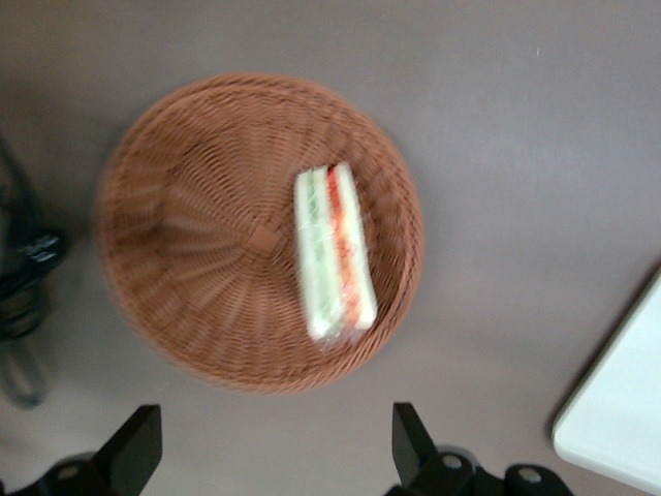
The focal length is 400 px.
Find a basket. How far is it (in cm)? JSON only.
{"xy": [197, 249], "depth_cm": 39.5}
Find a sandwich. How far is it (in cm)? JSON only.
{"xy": [333, 253], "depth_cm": 31.4}
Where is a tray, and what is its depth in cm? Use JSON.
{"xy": [620, 424], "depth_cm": 44.7}
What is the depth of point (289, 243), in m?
0.39
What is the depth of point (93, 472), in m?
0.10
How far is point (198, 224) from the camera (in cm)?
38.9
